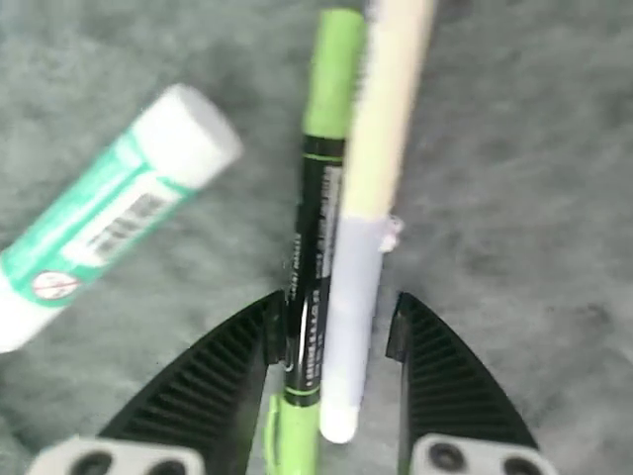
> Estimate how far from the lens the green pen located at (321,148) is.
0.107 m
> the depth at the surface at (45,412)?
0.151 m
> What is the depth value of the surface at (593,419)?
0.139 m
